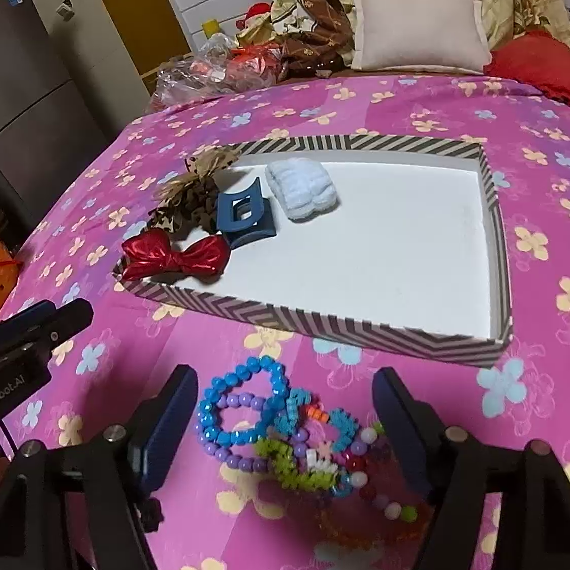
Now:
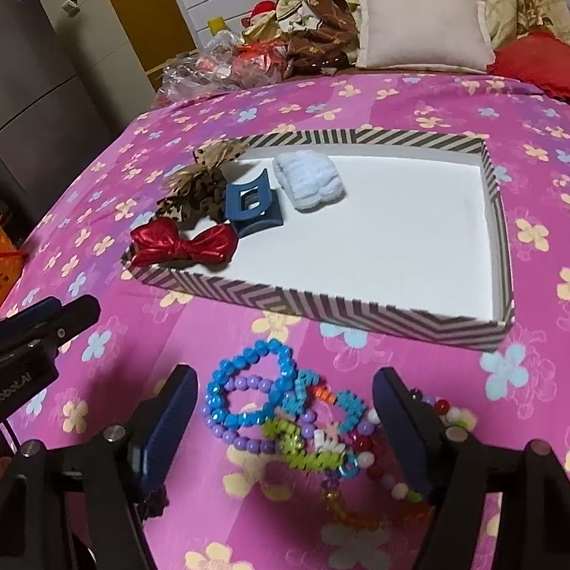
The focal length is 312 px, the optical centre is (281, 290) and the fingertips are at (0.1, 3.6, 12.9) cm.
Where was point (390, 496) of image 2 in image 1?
[383, 516]
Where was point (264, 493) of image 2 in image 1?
[257, 511]
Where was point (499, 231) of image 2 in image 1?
[497, 241]
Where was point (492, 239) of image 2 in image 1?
[489, 249]
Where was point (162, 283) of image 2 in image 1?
[154, 296]
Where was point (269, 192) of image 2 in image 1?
[261, 202]
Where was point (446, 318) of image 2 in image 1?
[442, 337]
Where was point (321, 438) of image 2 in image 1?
[313, 458]
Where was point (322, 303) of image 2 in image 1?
[314, 320]
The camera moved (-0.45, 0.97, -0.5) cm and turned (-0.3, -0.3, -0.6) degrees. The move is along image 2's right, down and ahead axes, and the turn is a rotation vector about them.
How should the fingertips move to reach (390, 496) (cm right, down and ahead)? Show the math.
In image 1: (383, 516)
Lens distortion: too large to triangulate
Depth by eye ≈ 13.6 cm
Right of the camera ≈ 6.0 cm
Down from the camera ≈ 11.4 cm
Offset = (right, down, depth) − fingertips = (6.0, 11.4, 13.6) − (0.1, 3.6, 12.9) = (5.9, 7.8, 0.7) cm
Between the fingers? no
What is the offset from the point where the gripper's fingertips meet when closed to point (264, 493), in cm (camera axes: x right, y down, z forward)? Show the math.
In image 1: (257, 511)
Lens distortion: too large to triangulate
Depth by eye ≈ 15.7 cm
Right of the camera ≈ -1.0 cm
Down from the camera ≈ 12.1 cm
Offset = (right, down, depth) − fingertips = (-1.0, 12.1, 15.7) − (0.1, 3.6, 12.9) = (-1.1, 8.5, 2.8) cm
Between the fingers? no
